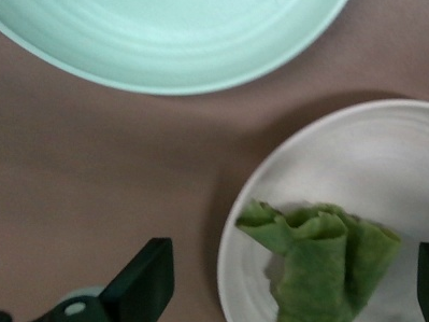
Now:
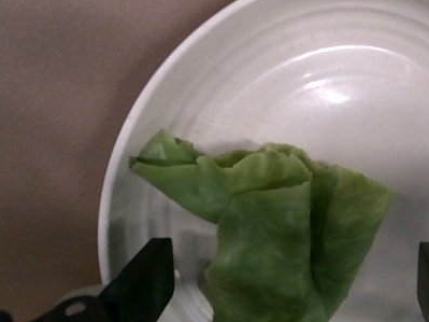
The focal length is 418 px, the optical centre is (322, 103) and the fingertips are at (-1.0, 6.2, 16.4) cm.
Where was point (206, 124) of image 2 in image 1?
[280, 191]
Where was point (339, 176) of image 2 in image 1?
[365, 228]
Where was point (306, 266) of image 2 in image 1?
[341, 287]
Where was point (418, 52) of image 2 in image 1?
[426, 140]
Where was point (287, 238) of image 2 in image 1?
[330, 269]
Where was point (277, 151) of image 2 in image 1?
[325, 212]
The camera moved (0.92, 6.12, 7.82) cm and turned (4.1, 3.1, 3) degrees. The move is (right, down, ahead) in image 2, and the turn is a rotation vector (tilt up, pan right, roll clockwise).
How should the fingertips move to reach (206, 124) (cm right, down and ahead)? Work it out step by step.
Match in image 1: (280, 191)
Lens distortion: small
Corrected for the turn = (280, 191) rotated by (-4.1, -3.1, -3) degrees = (262, 226)
Shift in y = 226 - 124 = 102 px
Pixels from centre = 226 - 103 = 123 px
Depth = (focal length * move down - pixels from centre * move ahead) / shift = (418 * 6.12 - 123 * 7.82) / 102 = (2558.16 - 961.86) / 102 = 1596.3 / 102 = 15.7 cm
Right of the camera = (x - centre x) * depth / focal length = (206 - 322) * 15.7 / 418 = -4.4 cm
Down from the camera = (y - centre y) * depth / focal length = (124 - 103) * 15.7 / 418 = 0.8 cm
Offset = (right, down, depth) - fingertips = (-4.4, 0.8, 15.7) - (-1.0, 6.2, 16.4) = (-3.4, -5.4, -0.7) cm
Would closing now pinch that exact spot? no
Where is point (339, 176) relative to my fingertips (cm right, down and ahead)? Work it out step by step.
Match in image 1: (365, 228)
Lens distortion: small
Corrected for the turn = (365, 228) rotated by (-4.1, -3.1, -3) degrees = (350, 259)
Shift in y = 259 - 176 = 83 px
Pixels from centre = 259 - 103 = 156 px
Depth = (focal length * move down - pixels from centre * move ahead) / shift = (418 * 6.12 - 156 * 7.82) / 83 = (2558.16 - 1219.92) / 83 = 1338.24 / 83 = 16.1 cm
Right of the camera = (x - centre x) * depth / focal length = (339 - 322) * 16.1 / 418 = 0.7 cm
Down from the camera = (y - centre y) * depth / focal length = (176 - 103) * 16.1 / 418 = 2.8 cm
Offset = (right, down, depth) - fingertips = (0.7, 2.8, 16.1) - (-1.0, 6.2, 16.4) = (1.7, -3.4, -0.3) cm
Would closing now pinch that exact spot? no
